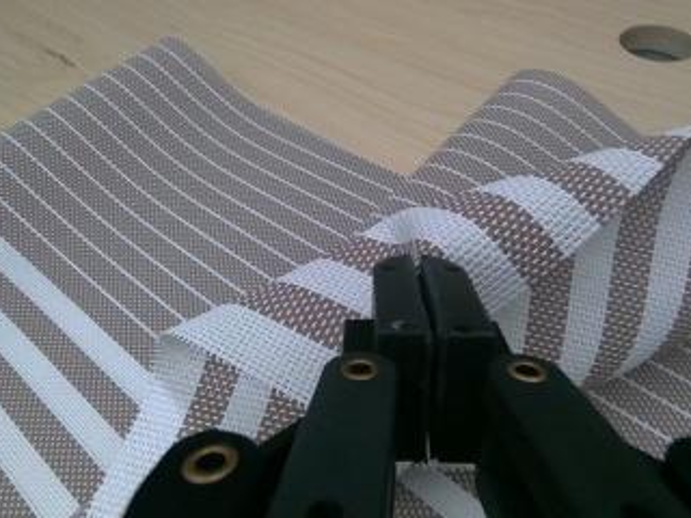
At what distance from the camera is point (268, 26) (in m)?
0.364

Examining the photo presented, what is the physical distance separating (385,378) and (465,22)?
0.345m

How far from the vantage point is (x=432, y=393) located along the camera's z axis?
0.077 m

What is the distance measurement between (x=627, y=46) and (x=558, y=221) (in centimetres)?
27.7

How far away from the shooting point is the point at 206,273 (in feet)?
0.743

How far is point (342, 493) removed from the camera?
0.159 feet

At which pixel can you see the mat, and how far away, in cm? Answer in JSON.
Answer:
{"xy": [517, 206], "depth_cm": 13.1}

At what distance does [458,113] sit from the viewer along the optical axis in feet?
0.918

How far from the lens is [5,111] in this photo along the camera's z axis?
13.12 inches

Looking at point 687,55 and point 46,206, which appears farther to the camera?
point 687,55

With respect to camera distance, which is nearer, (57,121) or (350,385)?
(350,385)

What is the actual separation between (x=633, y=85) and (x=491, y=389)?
11.64 inches

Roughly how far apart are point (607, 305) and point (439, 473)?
80mm

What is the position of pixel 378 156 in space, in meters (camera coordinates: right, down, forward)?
(0.019, -0.058, 0.264)

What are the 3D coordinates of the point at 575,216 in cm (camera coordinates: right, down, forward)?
(6.4, -1.2, 12.8)

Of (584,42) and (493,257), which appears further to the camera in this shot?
(584,42)

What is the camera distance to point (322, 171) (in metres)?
0.258

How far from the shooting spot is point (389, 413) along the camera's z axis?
0.198 feet
